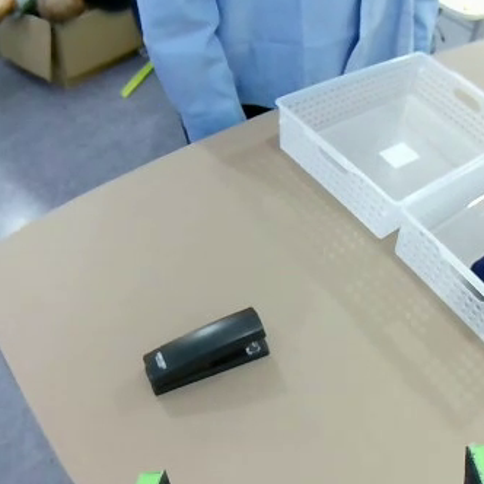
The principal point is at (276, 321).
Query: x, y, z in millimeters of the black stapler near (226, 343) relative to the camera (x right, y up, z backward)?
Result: (-48, -20, -478)
